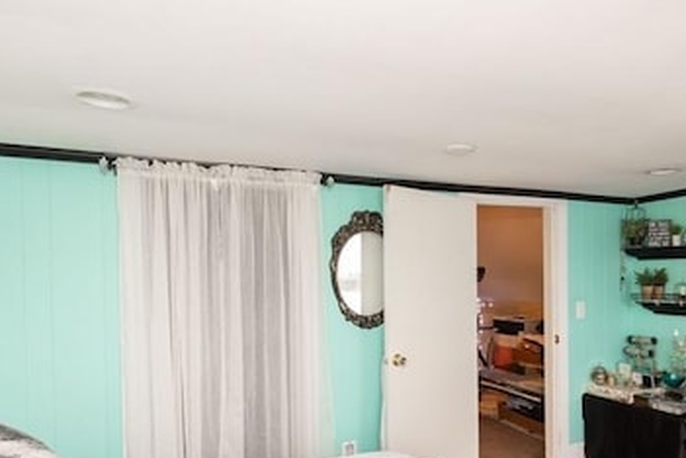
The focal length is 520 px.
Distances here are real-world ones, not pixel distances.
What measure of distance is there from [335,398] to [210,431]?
80cm

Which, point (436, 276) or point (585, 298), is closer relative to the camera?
point (436, 276)

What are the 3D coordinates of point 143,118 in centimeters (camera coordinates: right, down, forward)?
(-81, -44, 231)

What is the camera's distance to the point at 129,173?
115 inches

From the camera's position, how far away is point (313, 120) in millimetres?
2303

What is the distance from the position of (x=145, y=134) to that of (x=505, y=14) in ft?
5.77

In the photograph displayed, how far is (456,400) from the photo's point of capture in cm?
346

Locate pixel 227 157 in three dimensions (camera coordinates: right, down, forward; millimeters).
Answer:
(-612, -366, 2976)

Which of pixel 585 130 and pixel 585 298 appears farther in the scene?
pixel 585 298

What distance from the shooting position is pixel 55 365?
2.76 meters

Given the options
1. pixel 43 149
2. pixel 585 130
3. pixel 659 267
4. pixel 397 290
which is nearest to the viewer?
pixel 585 130

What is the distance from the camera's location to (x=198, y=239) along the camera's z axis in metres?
3.01

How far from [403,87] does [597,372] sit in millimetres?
3354

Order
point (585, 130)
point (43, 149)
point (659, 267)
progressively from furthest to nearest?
point (659, 267)
point (43, 149)
point (585, 130)

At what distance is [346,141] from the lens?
104 inches

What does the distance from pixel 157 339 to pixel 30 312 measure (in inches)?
24.1

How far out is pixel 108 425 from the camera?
2.81 m

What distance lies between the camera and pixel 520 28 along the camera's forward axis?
1451 mm

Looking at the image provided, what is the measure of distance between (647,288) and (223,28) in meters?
3.94

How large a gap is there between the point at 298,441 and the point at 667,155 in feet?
8.84

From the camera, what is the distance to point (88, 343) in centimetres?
284

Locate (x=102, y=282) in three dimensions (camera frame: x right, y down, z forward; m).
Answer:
(-1.27, 0.31, 2.89)

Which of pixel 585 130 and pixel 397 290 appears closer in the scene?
pixel 585 130
